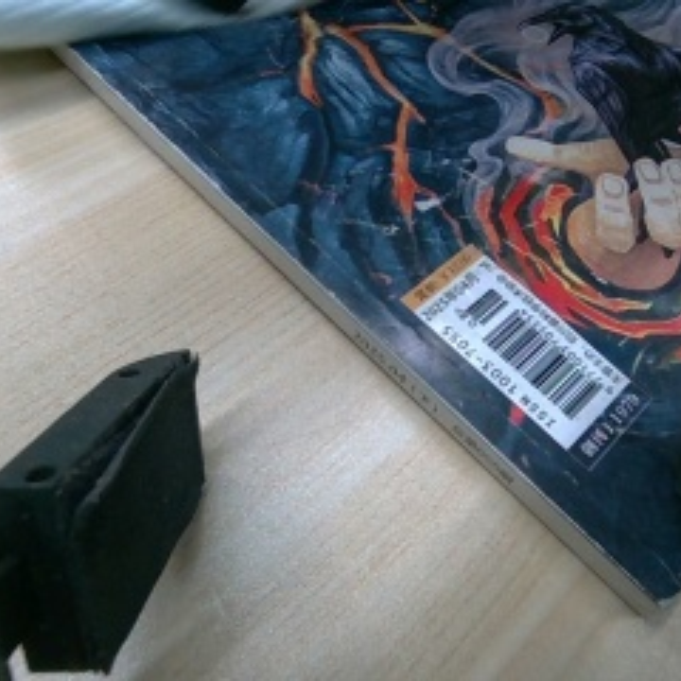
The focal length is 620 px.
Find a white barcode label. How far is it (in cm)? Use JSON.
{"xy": [480, 310], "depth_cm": 11.5}
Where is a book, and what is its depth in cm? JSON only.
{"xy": [577, 191], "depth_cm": 13.2}
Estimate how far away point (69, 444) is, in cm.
6.3
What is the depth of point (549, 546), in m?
0.102
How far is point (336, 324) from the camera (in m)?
0.120
